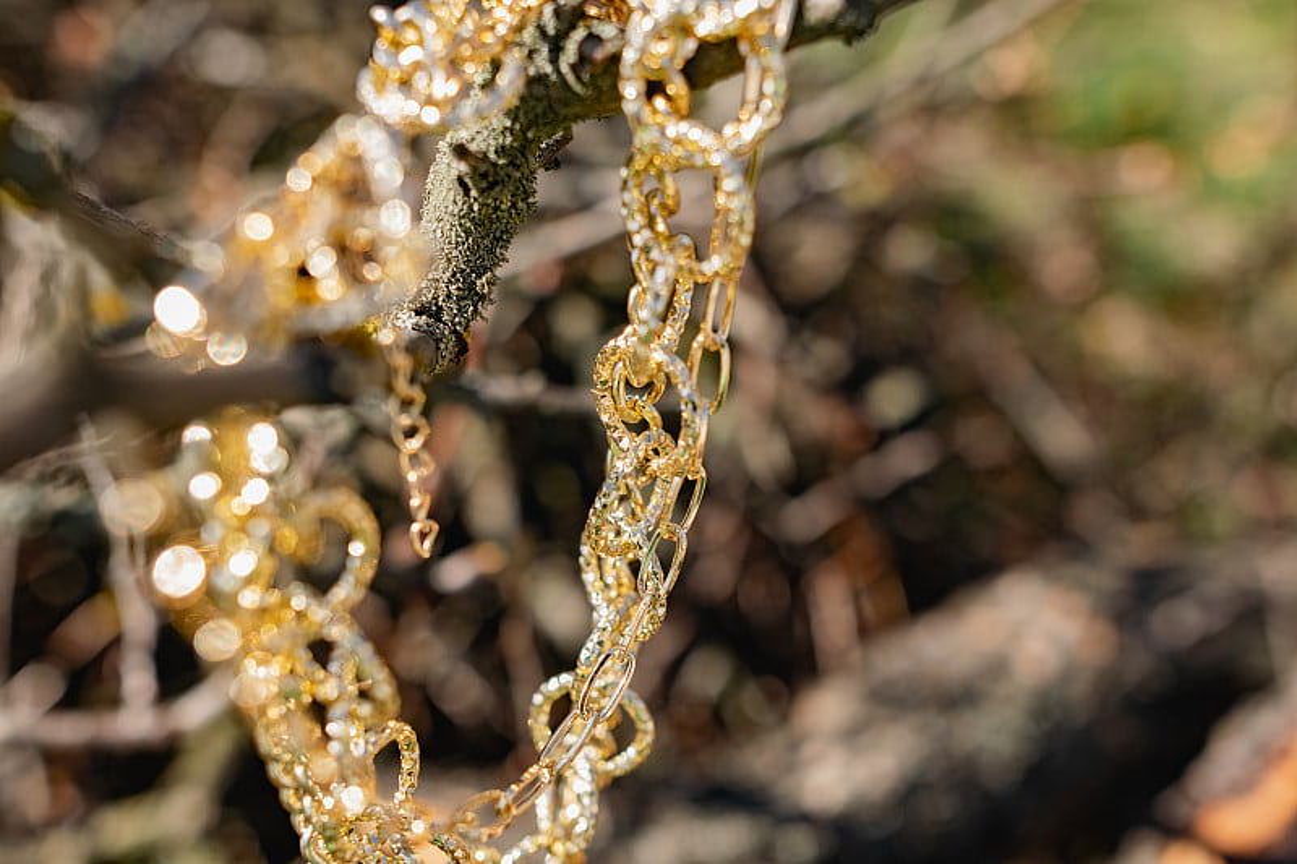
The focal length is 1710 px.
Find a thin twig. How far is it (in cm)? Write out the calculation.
Pixel: (124, 594)
Edge pixels: (88, 422), (149, 704)
Size in the image = √((149 - 88)² + (704 - 422)²) = 289 px
Actual size ≈ 8.0 cm
Depth = focal length × actual size / size in the image = 1710 × 8.0 / 289 = 47.3 cm
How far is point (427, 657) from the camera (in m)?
0.57
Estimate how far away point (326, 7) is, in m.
0.60
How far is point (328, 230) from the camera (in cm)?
33.0
